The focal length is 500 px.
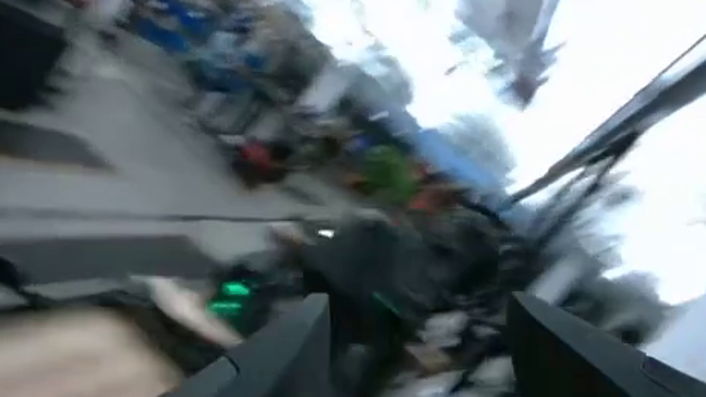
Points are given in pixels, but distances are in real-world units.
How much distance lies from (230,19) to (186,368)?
563.0 cm

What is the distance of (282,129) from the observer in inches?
235.81

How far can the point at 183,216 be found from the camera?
12.787ft

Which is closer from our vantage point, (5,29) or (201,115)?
(5,29)

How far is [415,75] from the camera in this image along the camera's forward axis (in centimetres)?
552.9

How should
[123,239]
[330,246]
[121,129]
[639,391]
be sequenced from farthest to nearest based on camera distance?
[121,129] → [123,239] → [330,246] → [639,391]

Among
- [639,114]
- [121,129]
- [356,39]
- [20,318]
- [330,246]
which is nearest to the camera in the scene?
[330,246]

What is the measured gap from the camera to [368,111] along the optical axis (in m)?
5.767

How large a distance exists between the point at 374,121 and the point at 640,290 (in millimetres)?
3473

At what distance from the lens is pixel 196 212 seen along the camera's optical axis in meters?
4.150

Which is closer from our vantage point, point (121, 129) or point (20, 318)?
point (20, 318)

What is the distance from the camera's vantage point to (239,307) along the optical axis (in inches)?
90.28

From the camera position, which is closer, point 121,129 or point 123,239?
point 123,239

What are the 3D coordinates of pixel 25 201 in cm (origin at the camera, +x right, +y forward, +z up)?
(-171.0, 267.0, -2.0)

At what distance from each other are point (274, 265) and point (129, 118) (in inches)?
148.33

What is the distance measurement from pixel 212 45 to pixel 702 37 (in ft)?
16.529

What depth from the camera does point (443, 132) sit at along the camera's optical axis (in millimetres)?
5568

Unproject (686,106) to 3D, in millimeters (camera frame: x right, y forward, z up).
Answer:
(1642, 2368, 453)

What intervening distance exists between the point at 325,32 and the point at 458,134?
185.1 cm

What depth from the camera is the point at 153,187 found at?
4.006 meters

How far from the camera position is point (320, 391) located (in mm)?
90

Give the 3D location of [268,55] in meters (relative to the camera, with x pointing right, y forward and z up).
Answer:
(-0.952, 5.819, 1.613)

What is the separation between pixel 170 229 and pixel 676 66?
3185 millimetres
